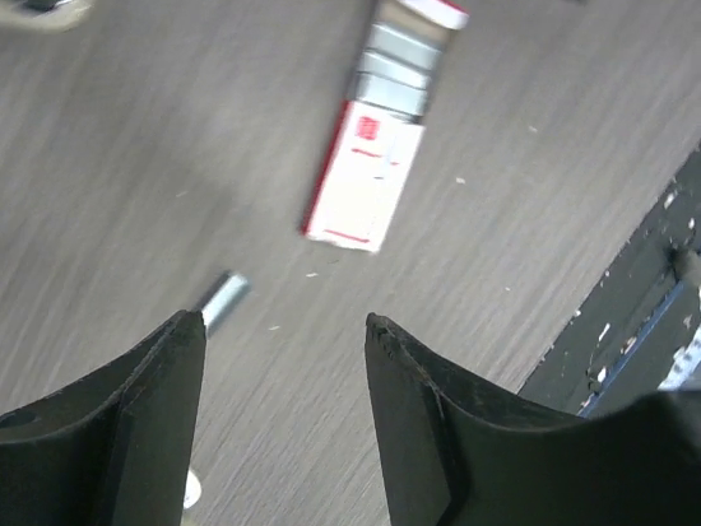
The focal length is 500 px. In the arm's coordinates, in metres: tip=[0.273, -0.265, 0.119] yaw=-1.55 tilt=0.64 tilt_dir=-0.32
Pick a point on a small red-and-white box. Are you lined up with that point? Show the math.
Small red-and-white box: pixel (368, 173)
Going straight down, the gripper lands at: (233, 241)
Error right in the image ≈ 0.065 m
Error up in the image ≈ 0.033 m
Image right, in the arm's axes = (cos(yaw), sin(yaw)) = (cos(-1.55), sin(-1.55)) = (0.021, -1.000)
Image up, in the arm's axes = (-sin(yaw), cos(yaw)) = (1.000, 0.021)
Move = error right × image right + error up × image up = 0.065 × (0.021, -1.000) + 0.033 × (1.000, 0.021) = (0.034, -0.064) m
Target = tip + move = (0.273, -0.265) + (0.034, -0.064) = (0.307, -0.329) m
Length of the move = √(0.034² + (-0.064)²) = 0.072 m
Lined up (within 0.02 m)? 0.072 ≥ 0.02, so no
